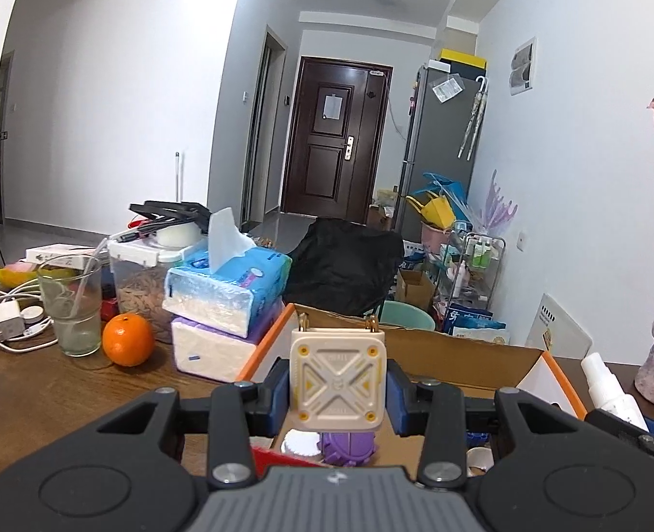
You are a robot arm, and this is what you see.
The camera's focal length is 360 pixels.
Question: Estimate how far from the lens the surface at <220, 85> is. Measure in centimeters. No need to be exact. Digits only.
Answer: 233

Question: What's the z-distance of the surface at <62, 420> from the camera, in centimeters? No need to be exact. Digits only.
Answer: 26

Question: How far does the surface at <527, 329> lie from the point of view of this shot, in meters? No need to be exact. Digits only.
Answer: 1.44

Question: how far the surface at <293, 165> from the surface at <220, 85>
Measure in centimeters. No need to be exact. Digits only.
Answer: 231

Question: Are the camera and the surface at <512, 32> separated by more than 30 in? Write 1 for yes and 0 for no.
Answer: 1

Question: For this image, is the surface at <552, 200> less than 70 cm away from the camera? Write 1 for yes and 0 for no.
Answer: 0

